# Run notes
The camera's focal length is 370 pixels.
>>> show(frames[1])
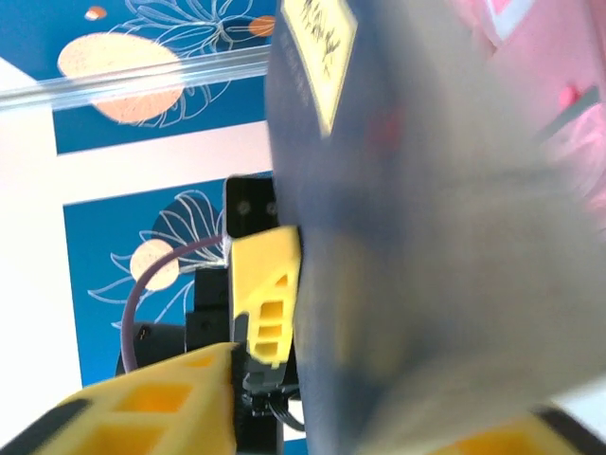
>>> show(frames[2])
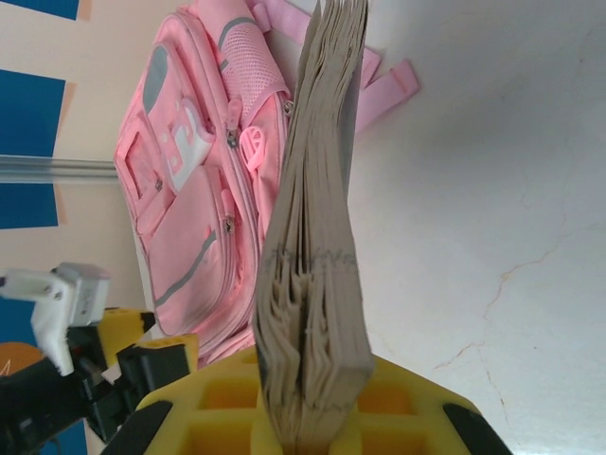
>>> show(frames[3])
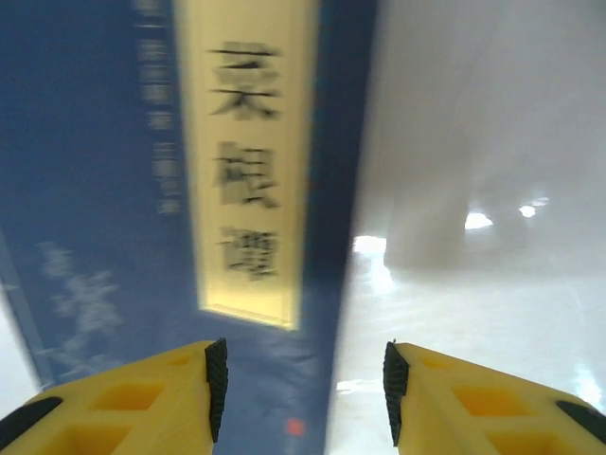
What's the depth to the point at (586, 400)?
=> 11.5 cm
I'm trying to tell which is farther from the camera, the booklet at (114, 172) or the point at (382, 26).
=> the booklet at (114, 172)
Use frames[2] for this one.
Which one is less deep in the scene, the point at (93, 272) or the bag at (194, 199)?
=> the point at (93, 272)
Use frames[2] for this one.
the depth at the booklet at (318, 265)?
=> 6.0 cm
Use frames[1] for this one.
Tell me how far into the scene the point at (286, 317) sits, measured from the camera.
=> 15.1 cm
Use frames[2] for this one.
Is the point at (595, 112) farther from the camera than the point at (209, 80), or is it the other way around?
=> the point at (209, 80)
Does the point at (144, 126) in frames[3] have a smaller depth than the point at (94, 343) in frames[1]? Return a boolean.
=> true
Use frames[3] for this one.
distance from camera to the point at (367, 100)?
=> 9.1 cm
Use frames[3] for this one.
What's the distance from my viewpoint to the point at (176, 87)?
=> 9.2 cm
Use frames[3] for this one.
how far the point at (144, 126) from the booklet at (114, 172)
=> 1.9 cm
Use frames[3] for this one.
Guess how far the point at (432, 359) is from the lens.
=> 8.1 cm
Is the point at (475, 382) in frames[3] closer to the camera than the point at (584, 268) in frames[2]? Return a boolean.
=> true
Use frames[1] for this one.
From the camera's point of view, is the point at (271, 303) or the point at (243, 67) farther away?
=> the point at (243, 67)
